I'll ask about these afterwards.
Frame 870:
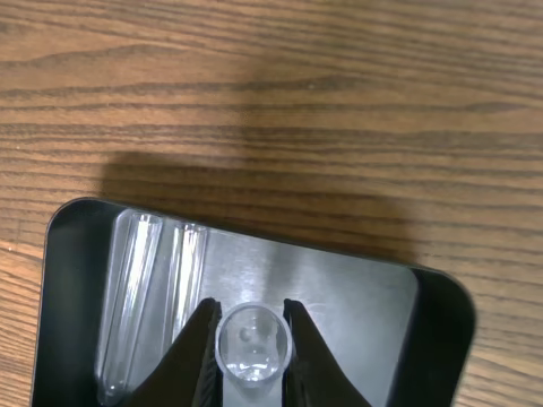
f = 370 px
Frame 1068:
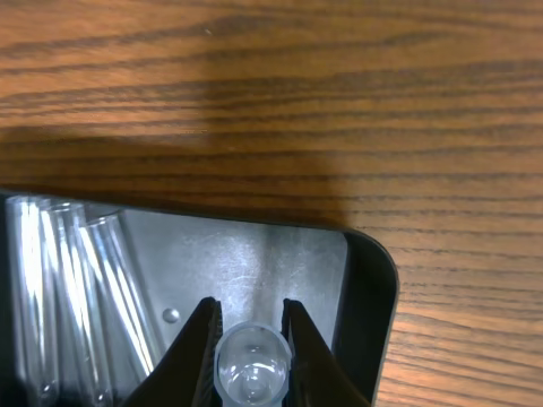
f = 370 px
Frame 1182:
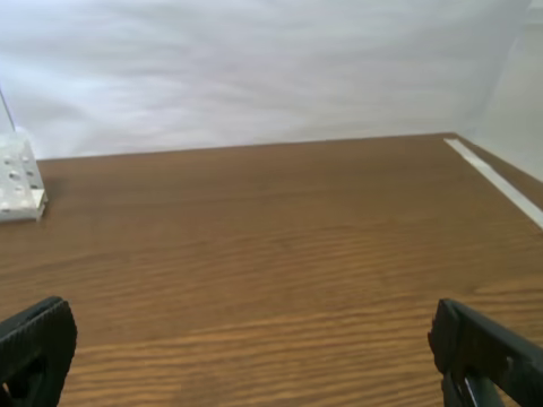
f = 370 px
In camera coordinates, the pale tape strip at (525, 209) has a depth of 50.0 cm.
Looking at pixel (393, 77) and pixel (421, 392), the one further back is pixel (393, 77).
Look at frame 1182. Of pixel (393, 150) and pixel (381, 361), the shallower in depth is pixel (381, 361).
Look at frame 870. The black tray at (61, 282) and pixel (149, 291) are 4.6 cm apart.
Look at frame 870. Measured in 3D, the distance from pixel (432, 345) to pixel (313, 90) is 13.6 cm.
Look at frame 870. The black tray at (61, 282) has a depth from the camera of 17.1 cm.
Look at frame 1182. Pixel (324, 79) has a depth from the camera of 62.2 cm.
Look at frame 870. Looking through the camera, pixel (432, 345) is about 17.6 cm away.
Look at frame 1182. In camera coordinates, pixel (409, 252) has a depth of 41.1 cm.
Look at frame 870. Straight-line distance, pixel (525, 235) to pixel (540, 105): 6.3 cm.
